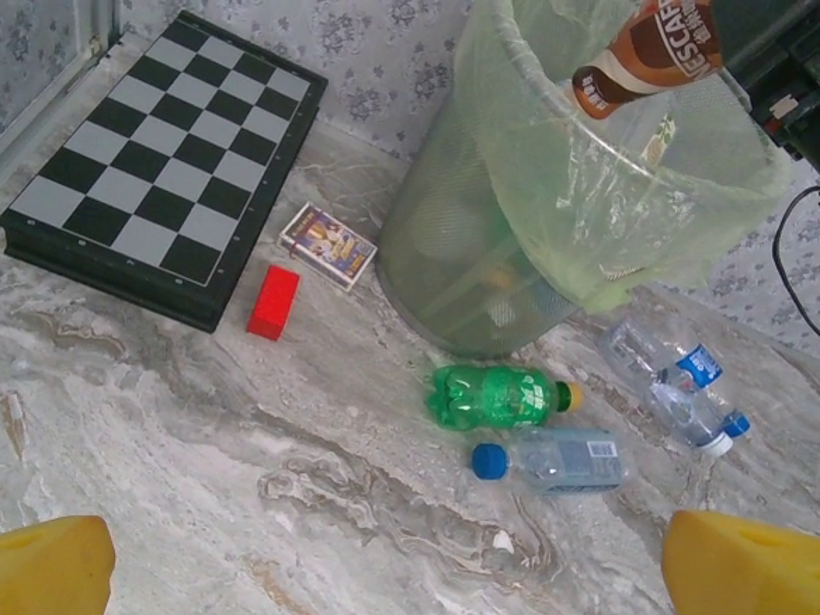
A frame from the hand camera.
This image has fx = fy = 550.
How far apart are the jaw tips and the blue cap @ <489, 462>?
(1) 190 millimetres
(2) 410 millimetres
(2) 410 millimetres
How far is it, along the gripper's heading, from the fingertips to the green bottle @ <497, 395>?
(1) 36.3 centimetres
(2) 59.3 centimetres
(1) 36.3 centimetres
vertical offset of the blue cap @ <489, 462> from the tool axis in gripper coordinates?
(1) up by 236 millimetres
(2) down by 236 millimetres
(2) down by 236 millimetres
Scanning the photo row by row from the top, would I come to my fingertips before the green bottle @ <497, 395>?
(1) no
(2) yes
(1) no
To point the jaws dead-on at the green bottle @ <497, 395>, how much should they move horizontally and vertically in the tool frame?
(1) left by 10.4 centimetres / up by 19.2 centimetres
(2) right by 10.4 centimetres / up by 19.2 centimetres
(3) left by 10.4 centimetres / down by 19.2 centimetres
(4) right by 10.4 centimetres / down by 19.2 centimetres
(4) right by 10.4 centimetres / down by 19.2 centimetres
